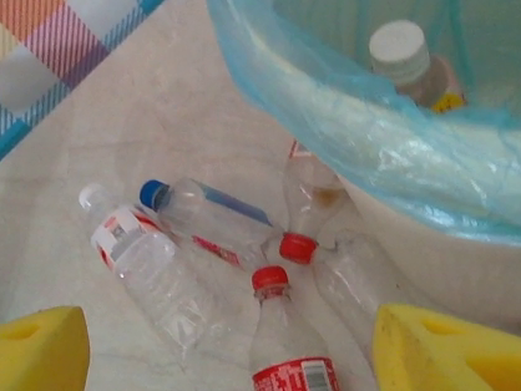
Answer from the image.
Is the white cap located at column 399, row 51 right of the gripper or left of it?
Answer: Right
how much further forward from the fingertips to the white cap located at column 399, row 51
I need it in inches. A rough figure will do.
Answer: 8 in
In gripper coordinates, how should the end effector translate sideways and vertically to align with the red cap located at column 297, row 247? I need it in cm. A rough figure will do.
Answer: 6 cm to the right and 19 cm down
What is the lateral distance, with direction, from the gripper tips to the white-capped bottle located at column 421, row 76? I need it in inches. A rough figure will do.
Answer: 4 in to the right
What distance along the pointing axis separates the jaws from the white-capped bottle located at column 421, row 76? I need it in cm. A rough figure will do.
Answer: 19 cm
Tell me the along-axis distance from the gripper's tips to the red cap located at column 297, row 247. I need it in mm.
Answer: 265 mm
